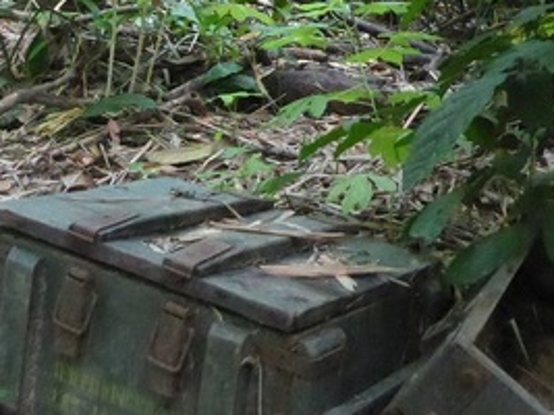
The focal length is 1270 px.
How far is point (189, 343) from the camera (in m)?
1.339
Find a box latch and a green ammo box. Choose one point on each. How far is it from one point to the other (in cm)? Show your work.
Box latch: at (169, 349), depth ≈ 134.6 cm
Green ammo box: at (189, 324), depth ≈ 134.2 cm
Gap in the image plane ≈ 3.5 cm
Depth gap = 134.6 - 134.2 = 0.4 cm
Straight-line distance = √(gap in the image plane² + depth gap²) = √(3.5² + 0.4²) = 3.5 cm
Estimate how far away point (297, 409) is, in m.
1.259
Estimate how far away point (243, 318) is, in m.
1.321
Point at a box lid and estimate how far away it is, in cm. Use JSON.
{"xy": [216, 250], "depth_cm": 140.5}
